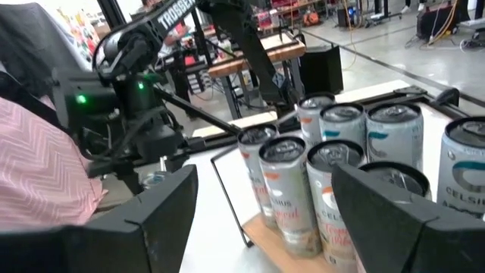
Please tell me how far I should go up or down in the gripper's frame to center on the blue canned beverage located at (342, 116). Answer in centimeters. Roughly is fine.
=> down by 3 cm
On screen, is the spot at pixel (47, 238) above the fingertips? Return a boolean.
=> false
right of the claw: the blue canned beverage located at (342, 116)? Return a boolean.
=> true
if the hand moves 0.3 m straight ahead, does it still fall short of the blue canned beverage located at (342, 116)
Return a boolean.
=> false
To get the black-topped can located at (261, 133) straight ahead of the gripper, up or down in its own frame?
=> down
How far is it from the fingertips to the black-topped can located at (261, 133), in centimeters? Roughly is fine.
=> approx. 21 cm
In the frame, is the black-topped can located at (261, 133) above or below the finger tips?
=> above
